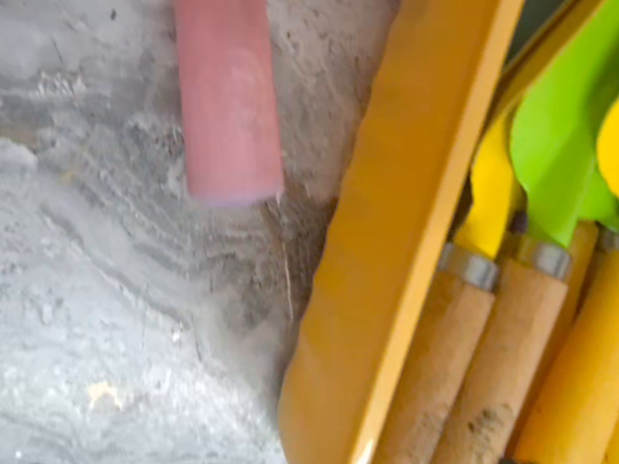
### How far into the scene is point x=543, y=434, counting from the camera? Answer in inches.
8.3 in

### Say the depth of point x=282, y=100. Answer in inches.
7.2 in

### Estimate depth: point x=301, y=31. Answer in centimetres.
17.8 cm

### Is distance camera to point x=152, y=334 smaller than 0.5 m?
yes

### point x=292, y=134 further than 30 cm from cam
no

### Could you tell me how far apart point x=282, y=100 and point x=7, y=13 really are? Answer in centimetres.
8.0 cm

